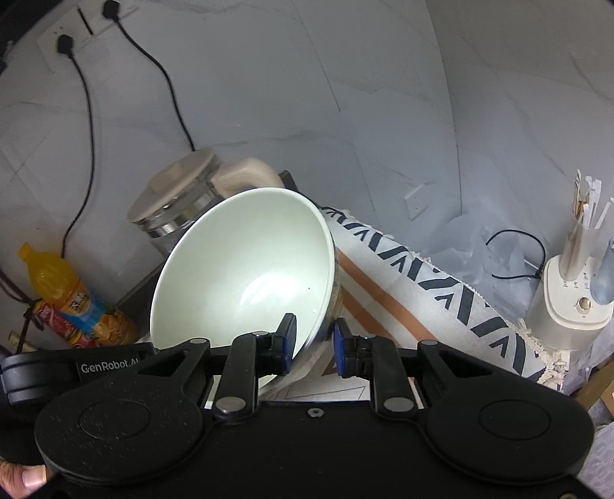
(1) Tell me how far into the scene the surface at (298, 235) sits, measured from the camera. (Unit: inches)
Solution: I'd say 7.4 inches.
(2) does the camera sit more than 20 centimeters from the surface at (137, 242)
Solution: yes
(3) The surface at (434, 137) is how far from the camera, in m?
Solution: The depth is 0.724 meters.
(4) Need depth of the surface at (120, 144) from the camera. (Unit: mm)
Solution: 358 millimeters.
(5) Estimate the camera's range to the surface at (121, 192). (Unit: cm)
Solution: It's roughly 39.6 centimeters from the lens.
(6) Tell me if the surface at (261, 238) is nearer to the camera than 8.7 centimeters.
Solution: no
